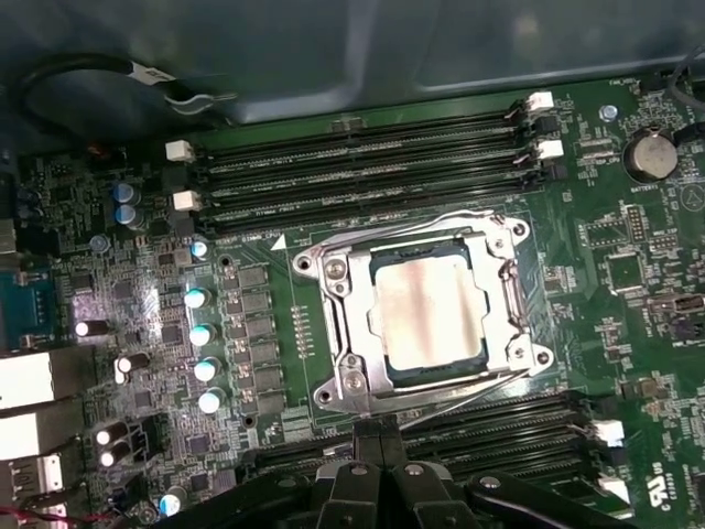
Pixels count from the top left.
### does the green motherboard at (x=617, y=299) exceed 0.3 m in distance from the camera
no

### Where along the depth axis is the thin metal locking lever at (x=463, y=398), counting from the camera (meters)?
0.182

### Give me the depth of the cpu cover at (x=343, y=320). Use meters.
0.178

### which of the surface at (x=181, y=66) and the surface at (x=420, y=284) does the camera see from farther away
surface at (x=420, y=284)

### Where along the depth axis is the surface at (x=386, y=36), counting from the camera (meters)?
0.145

